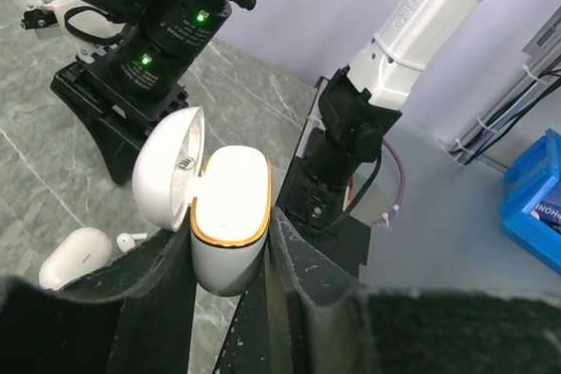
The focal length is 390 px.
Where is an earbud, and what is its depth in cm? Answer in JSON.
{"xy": [126, 239], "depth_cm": 35.7}
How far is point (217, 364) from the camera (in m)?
0.319
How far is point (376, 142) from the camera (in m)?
0.441
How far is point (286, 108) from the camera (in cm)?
63.9
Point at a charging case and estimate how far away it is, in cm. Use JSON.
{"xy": [227, 196], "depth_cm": 11.8}
